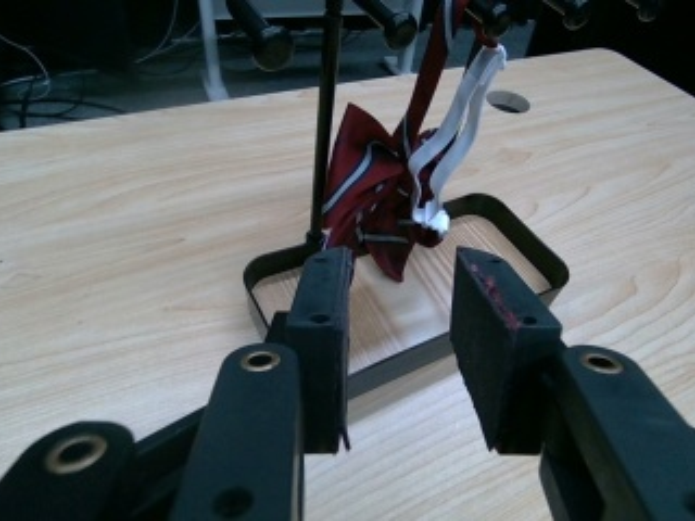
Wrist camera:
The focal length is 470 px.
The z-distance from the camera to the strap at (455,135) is 0.24 meters.
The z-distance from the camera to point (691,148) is 0.49 meters.
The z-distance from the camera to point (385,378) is 0.27 meters.
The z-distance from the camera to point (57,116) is 1.45 meters.
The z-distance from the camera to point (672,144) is 0.49 meters.
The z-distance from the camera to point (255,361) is 0.07 meters.
